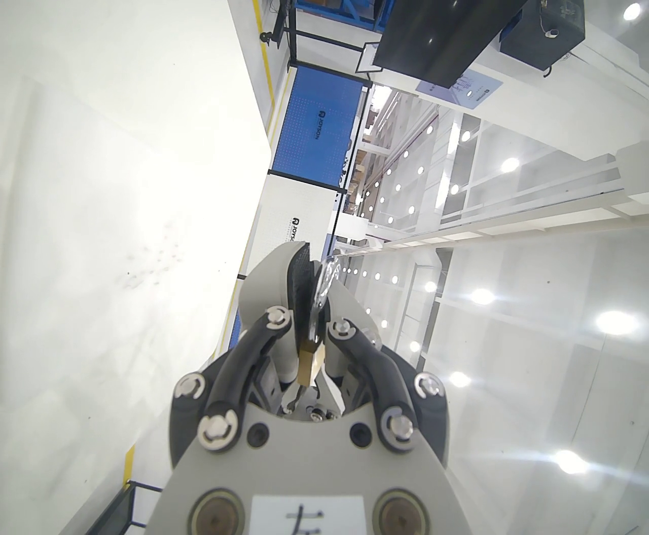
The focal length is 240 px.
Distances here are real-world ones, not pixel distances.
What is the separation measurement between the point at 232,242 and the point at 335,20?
9.916ft

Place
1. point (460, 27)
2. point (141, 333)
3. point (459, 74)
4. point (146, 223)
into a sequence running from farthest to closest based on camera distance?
point (459, 74), point (460, 27), point (141, 333), point (146, 223)

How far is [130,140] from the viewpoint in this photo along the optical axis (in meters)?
0.18

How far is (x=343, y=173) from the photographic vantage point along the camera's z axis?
308.7cm

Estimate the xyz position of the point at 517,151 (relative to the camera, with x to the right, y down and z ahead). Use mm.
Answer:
(5047, -2880, 5724)

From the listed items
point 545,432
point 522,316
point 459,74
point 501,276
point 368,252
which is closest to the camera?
point 459,74

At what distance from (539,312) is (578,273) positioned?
1165 millimetres

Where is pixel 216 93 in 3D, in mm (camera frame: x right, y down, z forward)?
(-121, -211, 286)

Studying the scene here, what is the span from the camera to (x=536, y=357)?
5.16 meters

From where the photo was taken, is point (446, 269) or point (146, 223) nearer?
point (146, 223)

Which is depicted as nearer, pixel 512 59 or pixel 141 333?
pixel 141 333

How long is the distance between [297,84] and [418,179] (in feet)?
23.54

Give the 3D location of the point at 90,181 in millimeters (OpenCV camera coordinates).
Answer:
(-156, -60, 159)

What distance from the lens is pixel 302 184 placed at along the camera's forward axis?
3.09m

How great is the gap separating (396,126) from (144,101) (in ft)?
35.80

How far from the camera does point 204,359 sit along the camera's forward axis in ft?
2.02

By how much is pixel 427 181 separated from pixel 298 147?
6850 millimetres

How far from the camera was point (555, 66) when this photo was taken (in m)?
2.27

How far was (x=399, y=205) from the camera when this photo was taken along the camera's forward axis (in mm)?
9567

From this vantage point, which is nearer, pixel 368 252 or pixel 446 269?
pixel 446 269

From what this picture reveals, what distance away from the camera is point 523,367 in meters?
5.39

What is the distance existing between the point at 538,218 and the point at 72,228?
6831 mm

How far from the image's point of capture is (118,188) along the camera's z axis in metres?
0.18
